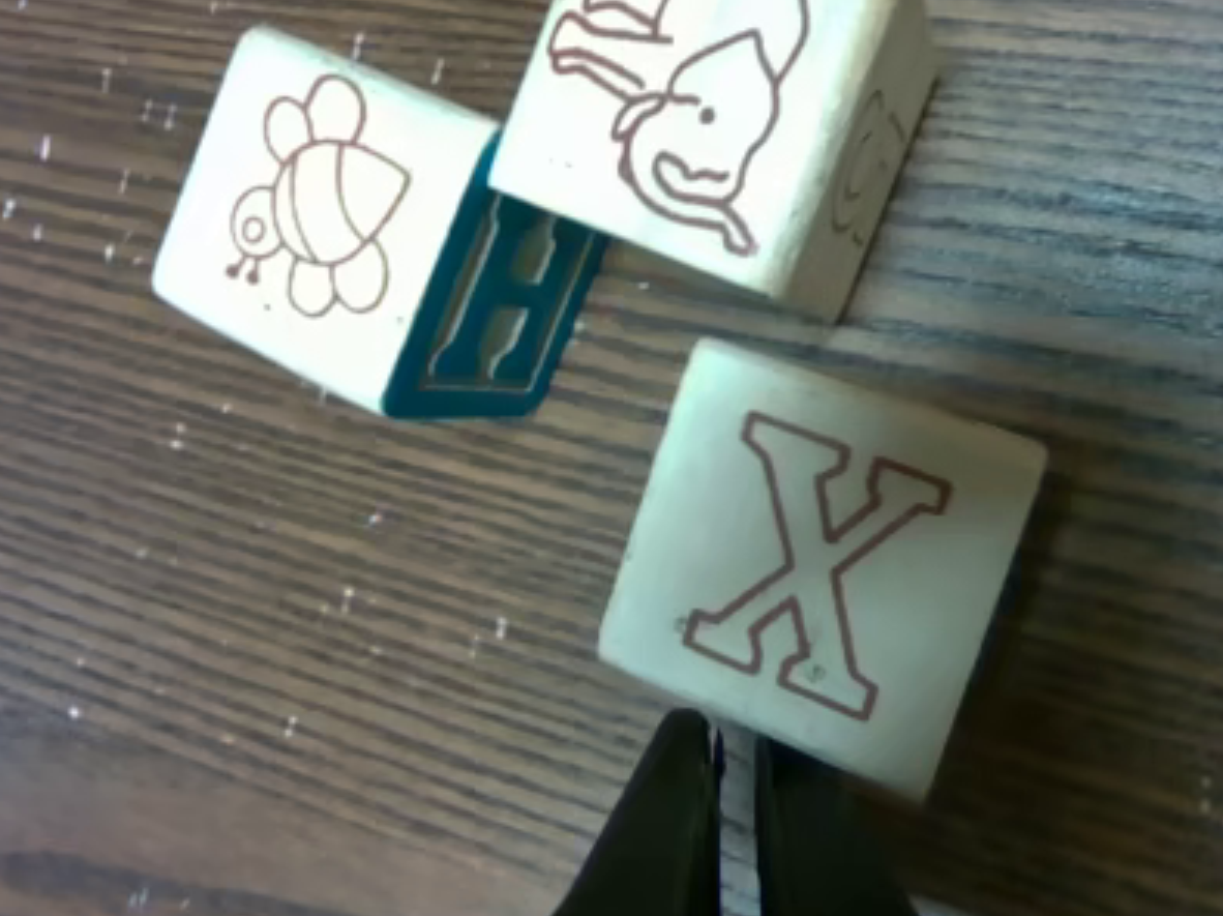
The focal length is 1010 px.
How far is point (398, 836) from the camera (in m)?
0.125
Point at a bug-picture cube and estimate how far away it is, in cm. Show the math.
Position in the image: (389, 277)
Edge pixels: (194, 166), (573, 322)
Apparent size = sqrt((573 - 194)^2 + (322 - 166)^2) = 410 px
True size: about 4.1 cm
Depth = focal length * true size / apparent size = 1010 * 4.1 / 410 = 10.1 cm
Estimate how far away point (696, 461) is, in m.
0.084
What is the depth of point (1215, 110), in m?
0.102
